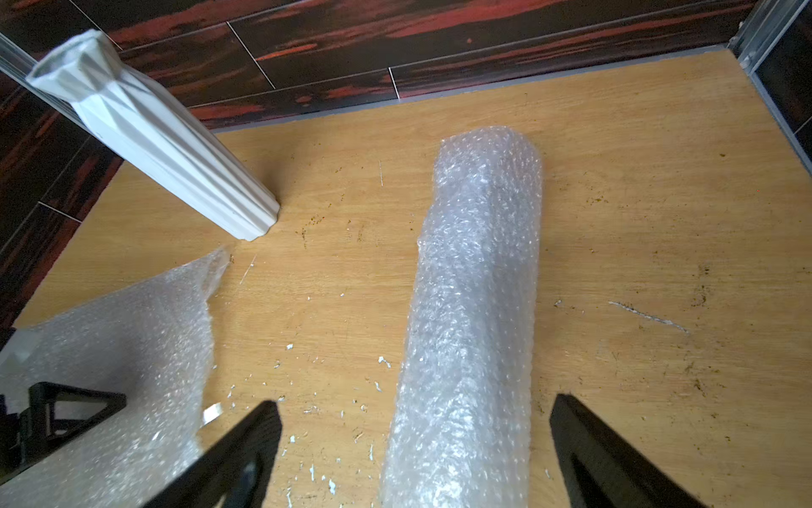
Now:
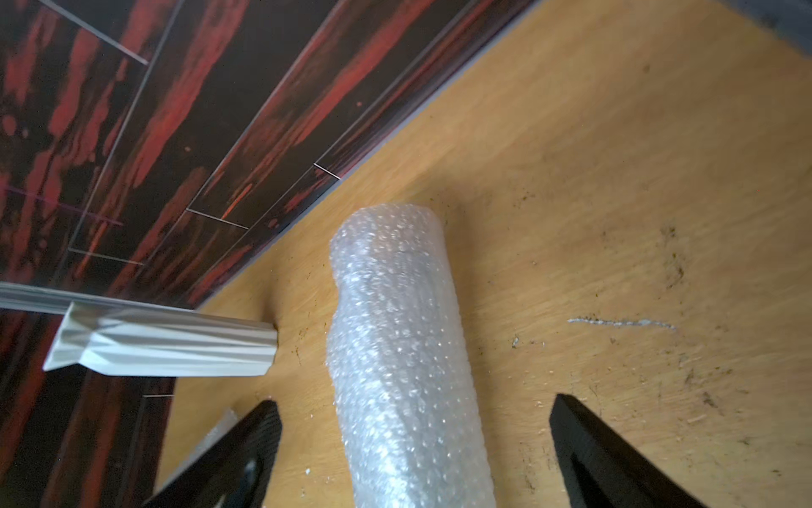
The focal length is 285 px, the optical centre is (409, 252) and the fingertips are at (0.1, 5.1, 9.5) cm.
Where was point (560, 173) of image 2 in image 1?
[634, 195]
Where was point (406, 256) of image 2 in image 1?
[526, 187]
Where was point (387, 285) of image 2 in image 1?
[511, 202]
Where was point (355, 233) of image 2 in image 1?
[491, 142]
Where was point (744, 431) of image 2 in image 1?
[715, 409]
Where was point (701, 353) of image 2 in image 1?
[702, 354]
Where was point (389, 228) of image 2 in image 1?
[521, 156]
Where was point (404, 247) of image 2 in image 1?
[526, 179]
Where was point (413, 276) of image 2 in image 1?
[529, 206]
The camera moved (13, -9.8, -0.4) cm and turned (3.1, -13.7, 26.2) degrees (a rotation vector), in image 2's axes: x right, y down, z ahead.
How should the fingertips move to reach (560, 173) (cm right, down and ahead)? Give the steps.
Match in image 1: (634, 195)
Lens distortion: small
With the camera's turn undone = (634, 195) rotated by (-3.1, 13.7, -26.2) degrees = (701, 68)
Shift in x = 701 - 560 = 141 px
Pixels from centre = 701 - 409 = 292 px
Depth = (focal length · move right - pixels from centre · move ahead) / shift = (285 · 13 - 292 · (-0.4)) / 141 = (3705 - (-116.8)) / 141 = 3821.8 / 141 = 27.1 cm
Right of the camera ≈ 14.4 cm
Down from the camera ≈ -7.0 cm
From the fingertips = (right, down, depth) - fingertips = (14.4, -7.0, 27.1) - (0.1, 5.1, 9.5) = (14.3, -12.1, 17.6) cm
Between the fingers? no
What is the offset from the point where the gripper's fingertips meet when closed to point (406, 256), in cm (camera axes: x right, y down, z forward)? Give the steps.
Match in image 1: (526, 187)
Lens distortion: small
With the camera's turn undone = (526, 187) rotated by (-3.1, 13.7, -26.2) degrees = (566, 130)
Shift in x = 566 - 406 = 160 px
Pixels from centre = 566 - 409 = 157 px
Depth = (focal length · move right - pixels from centre · move ahead) / shift = (285 · 13 - 157 · (-0.4)) / 160 = (3705 - (-62.8)) / 160 = 3767.8 / 160 = 23.5 cm
Right of the camera = (x - centre x) · depth / focal length = (406 - 409) · 23.5 / 285 = -0.2 cm
Down from the camera = (y - centre y) · depth / focal length = (256 - 252) · 23.5 / 285 = 0.3 cm
From the fingertips = (right, down, depth) - fingertips = (-0.2, 0.3, 23.5) - (0.1, 5.1, 9.5) = (-0.3, -4.8, 14.0) cm
Between the fingers? no
